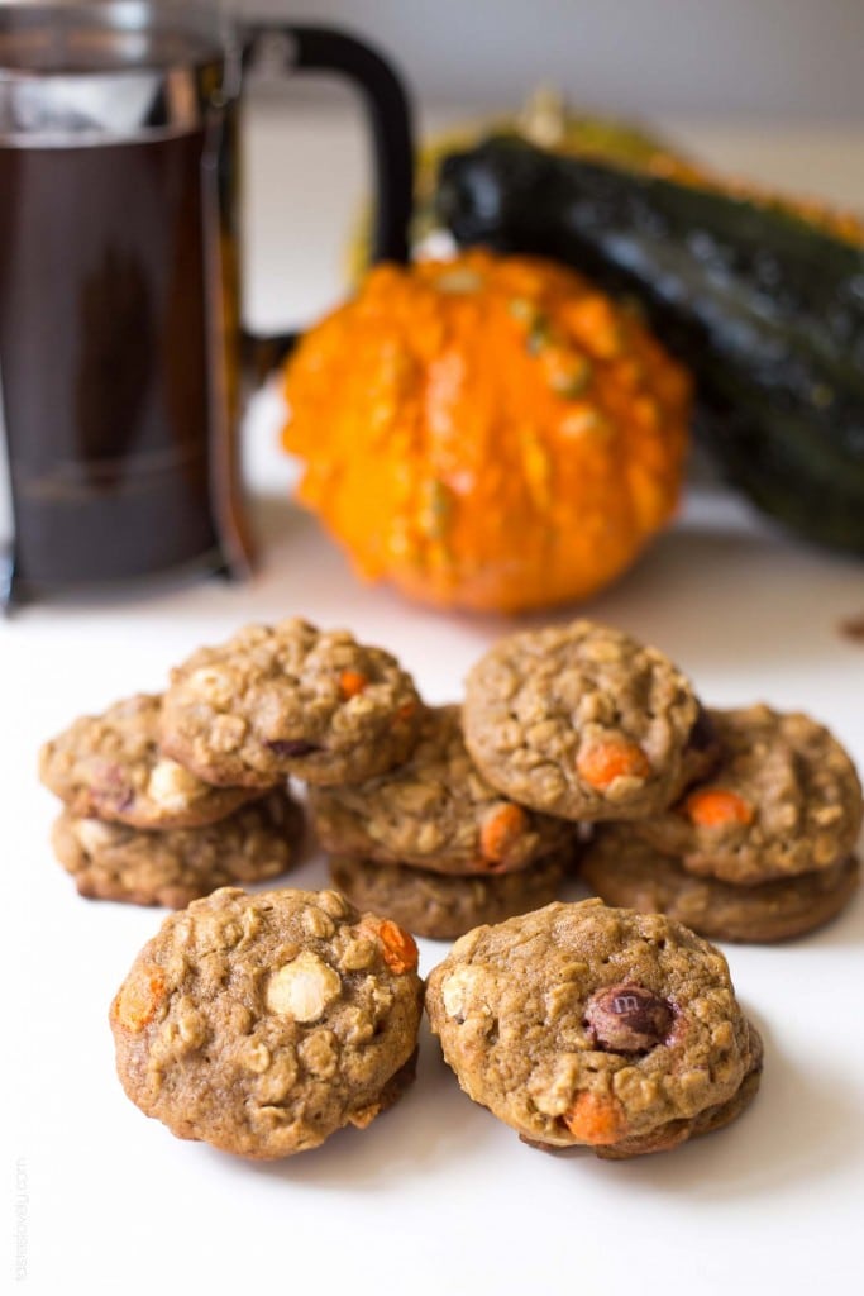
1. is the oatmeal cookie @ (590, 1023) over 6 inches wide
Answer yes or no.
no
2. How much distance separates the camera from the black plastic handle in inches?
I'd estimate 30.1 inches.
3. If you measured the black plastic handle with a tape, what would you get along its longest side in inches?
4.2 inches end to end.
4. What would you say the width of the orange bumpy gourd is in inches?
Just about 4.5 inches.
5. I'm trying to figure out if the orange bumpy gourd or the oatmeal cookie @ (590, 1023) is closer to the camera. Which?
Should be the oatmeal cookie.
